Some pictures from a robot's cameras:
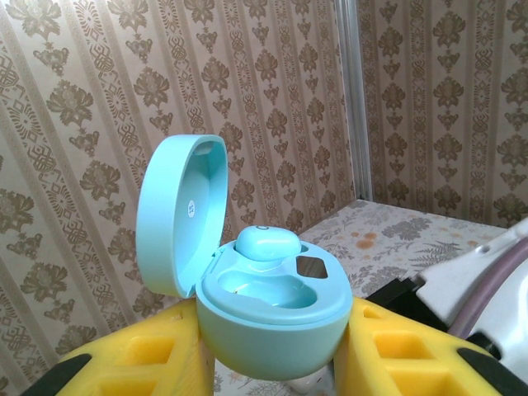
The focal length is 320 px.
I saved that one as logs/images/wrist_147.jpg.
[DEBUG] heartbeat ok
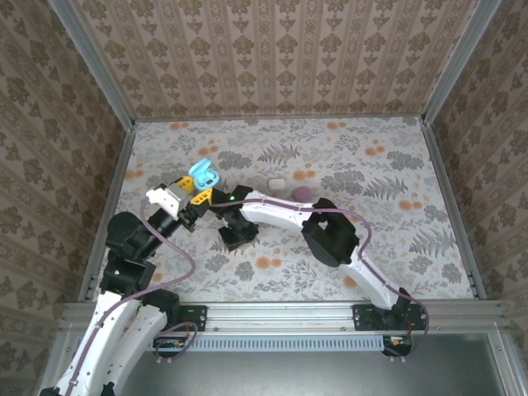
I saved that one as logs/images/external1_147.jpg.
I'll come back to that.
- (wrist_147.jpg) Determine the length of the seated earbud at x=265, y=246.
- 2.0 cm.
